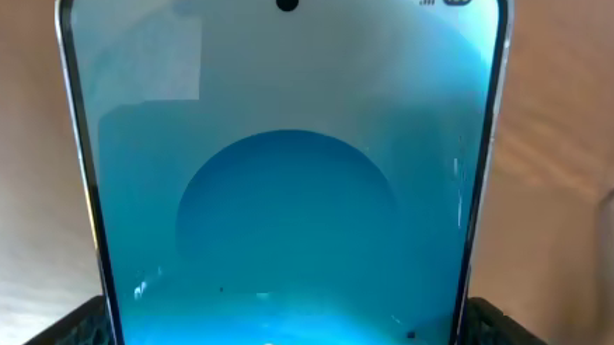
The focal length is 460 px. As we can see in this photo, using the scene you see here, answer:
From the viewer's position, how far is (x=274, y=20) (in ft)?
0.23

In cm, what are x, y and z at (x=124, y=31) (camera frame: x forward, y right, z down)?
(6.7, -2.8, -2.1)

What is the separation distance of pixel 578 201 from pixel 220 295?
458mm

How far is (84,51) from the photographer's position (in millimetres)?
68

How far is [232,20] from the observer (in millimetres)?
68

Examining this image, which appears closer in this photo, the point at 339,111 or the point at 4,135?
the point at 339,111

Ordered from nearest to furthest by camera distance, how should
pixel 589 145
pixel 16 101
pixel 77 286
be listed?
pixel 16 101, pixel 77 286, pixel 589 145

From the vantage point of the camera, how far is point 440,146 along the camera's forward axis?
79 millimetres

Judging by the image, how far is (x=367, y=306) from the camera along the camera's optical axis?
89mm

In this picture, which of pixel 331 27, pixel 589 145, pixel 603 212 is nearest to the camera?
pixel 331 27

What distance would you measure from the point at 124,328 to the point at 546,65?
39.6cm

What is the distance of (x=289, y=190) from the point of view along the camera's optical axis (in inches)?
3.12

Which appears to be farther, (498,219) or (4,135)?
(498,219)

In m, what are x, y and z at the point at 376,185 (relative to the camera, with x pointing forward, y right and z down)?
(0.080, 0.012, 0.002)

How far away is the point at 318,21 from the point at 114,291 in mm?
61

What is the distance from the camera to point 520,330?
0.08 m

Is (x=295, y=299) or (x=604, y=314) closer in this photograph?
(x=295, y=299)

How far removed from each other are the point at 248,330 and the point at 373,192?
3.7 cm

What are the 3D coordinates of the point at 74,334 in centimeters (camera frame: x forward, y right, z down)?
(7.8, -4.1, 2.8)

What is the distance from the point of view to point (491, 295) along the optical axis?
406mm

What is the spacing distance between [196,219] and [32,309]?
0.18 m

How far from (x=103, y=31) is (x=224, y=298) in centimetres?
5.1

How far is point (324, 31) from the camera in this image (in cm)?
7.0
